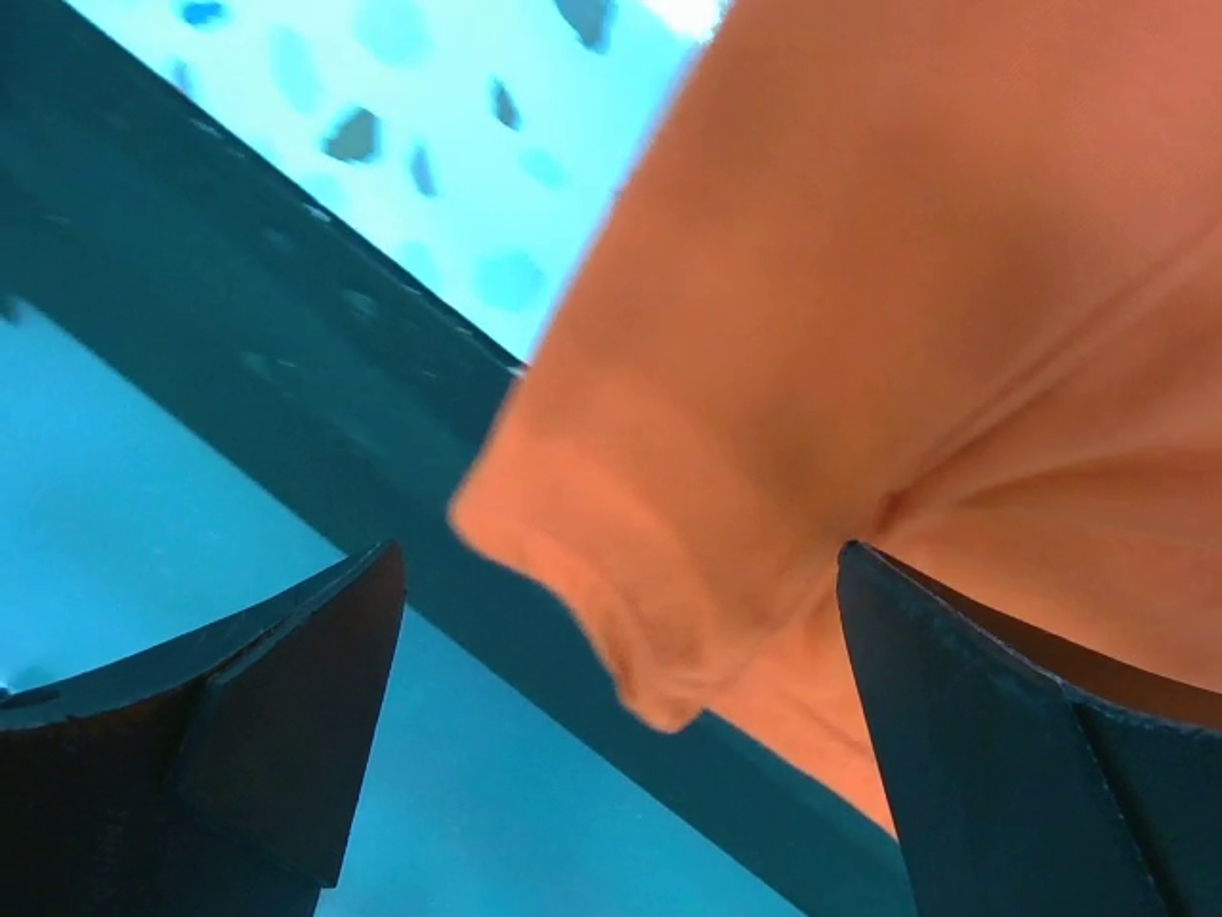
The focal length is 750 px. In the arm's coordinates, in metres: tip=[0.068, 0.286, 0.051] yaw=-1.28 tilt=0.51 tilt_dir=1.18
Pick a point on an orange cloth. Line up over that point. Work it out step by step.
Orange cloth: pixel (892, 300)
Spot straight below the gripper: (689, 461)
Offset right in the image ≈ 0.039 m
Offset up in the image ≈ 0.046 m
Image right, in the arm's axes = (cos(yaw), sin(yaw)) = (cos(-1.28), sin(-1.28)) = (0.287, -0.958)
Image up, in the arm's axes = (-sin(yaw), cos(yaw)) = (0.958, 0.287)
Move = offset right × image right + offset up × image up = 0.039 × (0.287, -0.958) + 0.046 × (0.958, 0.287) = (0.055, -0.024) m
Target = tip + move = (0.068, 0.286) + (0.055, -0.024) = (0.123, 0.262) m
Distance to move = √(0.055² + (-0.024)²) = 0.060 m
Lined up already (within 0.02 m)? 0.060 ≥ 0.02, so no
